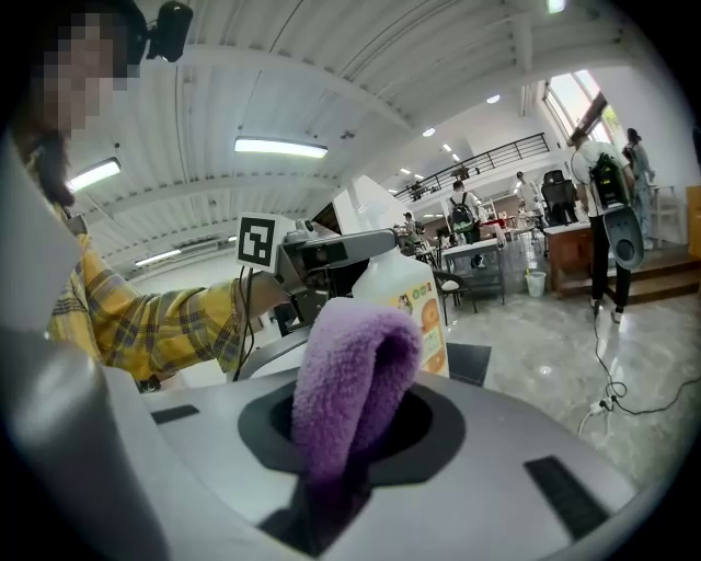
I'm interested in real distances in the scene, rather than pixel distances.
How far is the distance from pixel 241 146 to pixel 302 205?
10.131ft

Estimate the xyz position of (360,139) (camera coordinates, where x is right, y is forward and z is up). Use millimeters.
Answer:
(109, 2304, 2402)

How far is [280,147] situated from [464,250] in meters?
2.622

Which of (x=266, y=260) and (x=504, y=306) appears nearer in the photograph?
(x=266, y=260)

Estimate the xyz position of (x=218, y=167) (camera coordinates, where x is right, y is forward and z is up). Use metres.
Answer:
(-1.991, 1.730, 1.678)

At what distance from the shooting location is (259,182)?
7.874 feet

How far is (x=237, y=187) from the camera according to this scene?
220.6 cm

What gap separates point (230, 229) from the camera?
3.542m

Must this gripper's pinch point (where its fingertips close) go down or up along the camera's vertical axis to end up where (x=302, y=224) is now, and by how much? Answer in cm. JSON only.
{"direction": "up", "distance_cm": 13.6}

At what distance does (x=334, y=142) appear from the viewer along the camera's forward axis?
7.319ft

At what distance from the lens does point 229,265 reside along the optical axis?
444.1 cm

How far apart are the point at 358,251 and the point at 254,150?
90.76 inches

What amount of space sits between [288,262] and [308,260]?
23 millimetres

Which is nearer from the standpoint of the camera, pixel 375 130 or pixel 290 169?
pixel 375 130

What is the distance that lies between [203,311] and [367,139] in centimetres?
330.5

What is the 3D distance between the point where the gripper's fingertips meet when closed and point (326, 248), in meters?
0.118

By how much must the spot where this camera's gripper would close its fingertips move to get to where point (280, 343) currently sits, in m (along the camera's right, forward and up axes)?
(-0.325, 0.582, -0.227)

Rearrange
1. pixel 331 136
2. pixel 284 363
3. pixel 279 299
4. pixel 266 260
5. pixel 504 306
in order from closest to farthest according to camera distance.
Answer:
pixel 266 260 → pixel 279 299 → pixel 284 363 → pixel 504 306 → pixel 331 136

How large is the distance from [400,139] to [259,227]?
10.336 ft

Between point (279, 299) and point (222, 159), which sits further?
point (222, 159)

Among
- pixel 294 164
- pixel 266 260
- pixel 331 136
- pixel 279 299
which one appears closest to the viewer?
pixel 266 260

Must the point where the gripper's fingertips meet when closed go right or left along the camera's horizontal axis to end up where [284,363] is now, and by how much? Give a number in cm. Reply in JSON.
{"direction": "left", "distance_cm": 26.3}

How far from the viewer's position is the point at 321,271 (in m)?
0.201

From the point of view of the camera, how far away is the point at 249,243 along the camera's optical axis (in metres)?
0.180

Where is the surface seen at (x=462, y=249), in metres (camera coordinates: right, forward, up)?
(1.423, 1.938, 0.424)

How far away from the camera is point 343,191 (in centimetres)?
368.3

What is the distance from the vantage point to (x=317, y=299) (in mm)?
213
